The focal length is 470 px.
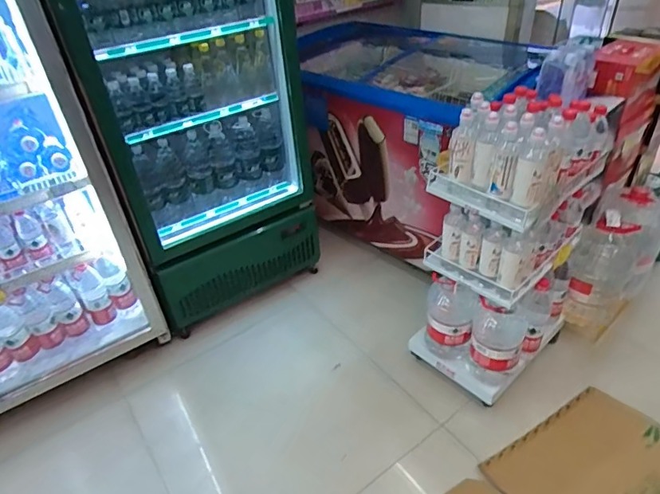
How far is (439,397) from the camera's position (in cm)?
157.1

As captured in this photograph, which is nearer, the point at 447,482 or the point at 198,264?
the point at 447,482

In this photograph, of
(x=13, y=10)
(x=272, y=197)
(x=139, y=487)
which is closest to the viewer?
(x=13, y=10)

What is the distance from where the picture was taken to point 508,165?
1.111 metres

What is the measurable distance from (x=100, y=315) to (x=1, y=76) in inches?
31.79

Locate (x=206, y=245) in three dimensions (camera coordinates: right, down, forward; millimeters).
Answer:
(-464, -7, 1765)

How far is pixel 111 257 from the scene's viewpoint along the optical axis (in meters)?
1.740

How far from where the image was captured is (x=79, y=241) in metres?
1.607

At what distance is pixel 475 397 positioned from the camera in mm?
1550

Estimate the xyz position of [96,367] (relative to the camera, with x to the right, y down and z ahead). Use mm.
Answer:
(-823, 425, 1659)

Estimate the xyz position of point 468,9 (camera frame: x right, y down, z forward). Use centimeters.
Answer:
(61.5, -105.5, 210.0)

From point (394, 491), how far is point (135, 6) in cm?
161.1

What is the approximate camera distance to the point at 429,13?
218.7 centimetres

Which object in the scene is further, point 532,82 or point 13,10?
point 532,82

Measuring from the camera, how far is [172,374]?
174.2cm

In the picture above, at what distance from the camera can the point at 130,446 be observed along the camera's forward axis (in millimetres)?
1624

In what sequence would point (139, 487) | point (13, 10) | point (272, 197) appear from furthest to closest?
point (272, 197) → point (139, 487) → point (13, 10)

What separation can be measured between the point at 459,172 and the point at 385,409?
84.7cm

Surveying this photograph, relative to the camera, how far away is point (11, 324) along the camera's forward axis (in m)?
1.506

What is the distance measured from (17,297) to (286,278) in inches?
37.88

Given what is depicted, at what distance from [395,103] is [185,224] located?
966 millimetres

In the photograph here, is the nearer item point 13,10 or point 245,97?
point 13,10

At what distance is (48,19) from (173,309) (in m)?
0.999
